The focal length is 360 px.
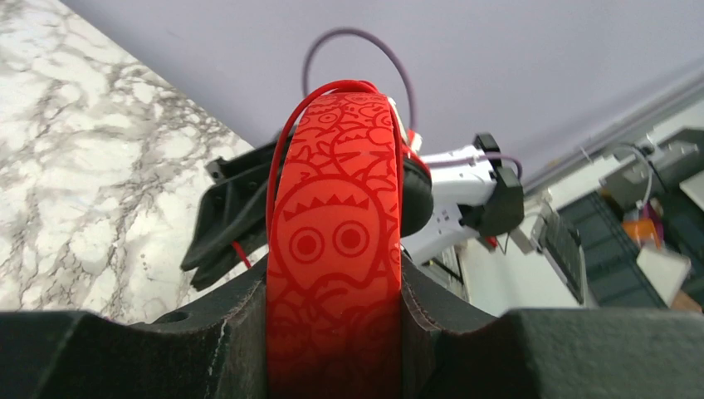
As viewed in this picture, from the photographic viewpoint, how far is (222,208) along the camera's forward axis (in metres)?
0.265

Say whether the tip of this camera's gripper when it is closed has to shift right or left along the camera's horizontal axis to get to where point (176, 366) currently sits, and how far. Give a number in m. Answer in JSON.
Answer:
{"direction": "left", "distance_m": 0.019}

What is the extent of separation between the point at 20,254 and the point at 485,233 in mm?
569

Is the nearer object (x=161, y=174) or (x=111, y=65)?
(x=161, y=174)

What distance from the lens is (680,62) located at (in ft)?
2.175

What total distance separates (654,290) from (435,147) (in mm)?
2662

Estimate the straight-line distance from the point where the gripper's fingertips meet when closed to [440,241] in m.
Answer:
0.407

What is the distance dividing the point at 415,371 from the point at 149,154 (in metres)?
0.652

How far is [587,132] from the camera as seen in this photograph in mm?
773

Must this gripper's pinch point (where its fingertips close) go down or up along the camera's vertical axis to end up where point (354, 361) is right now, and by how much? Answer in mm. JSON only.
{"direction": "down", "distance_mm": 22}

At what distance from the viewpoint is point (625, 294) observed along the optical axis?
262.4 cm

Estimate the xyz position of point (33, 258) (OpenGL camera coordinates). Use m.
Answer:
(-0.373, -0.063, -0.412)

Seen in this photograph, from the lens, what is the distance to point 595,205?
2865 mm

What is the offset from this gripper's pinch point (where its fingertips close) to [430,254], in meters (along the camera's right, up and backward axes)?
(0.124, -0.061, -0.411)

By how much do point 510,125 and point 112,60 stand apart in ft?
2.621

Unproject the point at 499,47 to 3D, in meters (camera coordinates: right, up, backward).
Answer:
(0.272, 0.294, -0.674)

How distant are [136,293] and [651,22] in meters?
0.928

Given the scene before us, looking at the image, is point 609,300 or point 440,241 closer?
point 440,241

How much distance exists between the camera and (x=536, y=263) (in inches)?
110.89

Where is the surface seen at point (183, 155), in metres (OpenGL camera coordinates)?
(-0.314, 0.089, -0.655)

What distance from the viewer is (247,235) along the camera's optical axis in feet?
0.782

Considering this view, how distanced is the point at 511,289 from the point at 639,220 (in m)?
1.038

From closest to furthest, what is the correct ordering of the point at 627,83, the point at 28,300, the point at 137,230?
the point at 28,300, the point at 137,230, the point at 627,83

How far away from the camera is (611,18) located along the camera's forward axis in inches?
24.52

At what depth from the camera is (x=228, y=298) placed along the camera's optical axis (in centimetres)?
8.7

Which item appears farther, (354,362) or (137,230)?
(137,230)

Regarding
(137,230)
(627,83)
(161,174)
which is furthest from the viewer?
(627,83)
